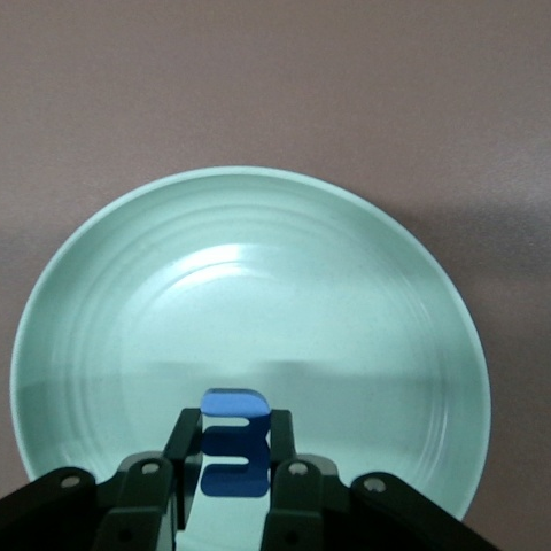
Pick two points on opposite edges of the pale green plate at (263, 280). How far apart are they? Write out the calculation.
Actual size ≈ 18.6 cm
Edges: (25, 311), (482, 354)
Size in the image = √((482 - 25)² + (354 - 311)²) = 459 px
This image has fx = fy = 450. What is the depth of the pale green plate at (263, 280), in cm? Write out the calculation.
Depth = focal length · actual size / size in the image = 450 · 18.6 / 459 = 18.2 cm
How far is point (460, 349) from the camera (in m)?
0.17
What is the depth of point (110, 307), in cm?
20.4
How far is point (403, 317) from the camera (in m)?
0.19
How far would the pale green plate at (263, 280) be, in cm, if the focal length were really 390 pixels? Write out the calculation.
Depth = focal length · actual size / size in the image = 390 · 18.6 / 459 = 15.8 cm
